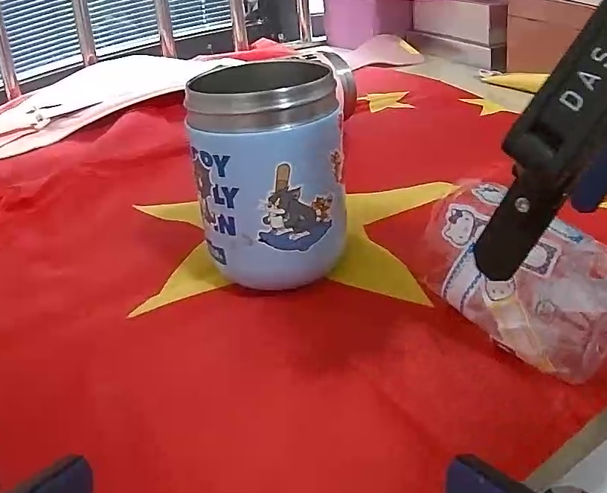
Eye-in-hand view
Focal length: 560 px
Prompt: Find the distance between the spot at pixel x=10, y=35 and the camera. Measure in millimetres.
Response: 752 mm

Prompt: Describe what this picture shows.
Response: A light blue metal-rimmed cup with cartoon stickers stands on a red cloth with yellow stars, next to a clear plastic container lying on its side, with part of a dark robot arm or gripper at the right.

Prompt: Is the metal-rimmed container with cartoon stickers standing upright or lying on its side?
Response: Standing upright

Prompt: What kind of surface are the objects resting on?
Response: A red cloth with yellow stars

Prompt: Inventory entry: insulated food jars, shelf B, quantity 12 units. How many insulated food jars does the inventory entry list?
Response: The entry lists 12 units of insulated food jars.

